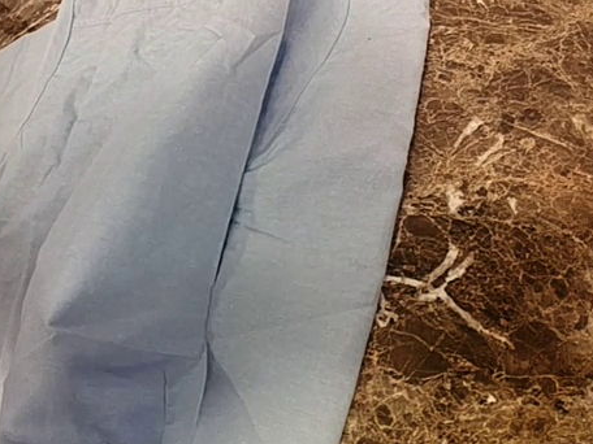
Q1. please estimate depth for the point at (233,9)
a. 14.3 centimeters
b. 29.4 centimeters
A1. b

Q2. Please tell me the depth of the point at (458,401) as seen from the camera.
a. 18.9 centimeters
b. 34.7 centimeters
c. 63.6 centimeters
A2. a

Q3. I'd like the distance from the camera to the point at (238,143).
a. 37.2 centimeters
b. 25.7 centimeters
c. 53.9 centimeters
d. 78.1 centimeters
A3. b

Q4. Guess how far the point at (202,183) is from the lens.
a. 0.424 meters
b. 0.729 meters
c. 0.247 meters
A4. c

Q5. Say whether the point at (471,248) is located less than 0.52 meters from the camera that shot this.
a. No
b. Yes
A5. b

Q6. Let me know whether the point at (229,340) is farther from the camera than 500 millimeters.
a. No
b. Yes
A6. a

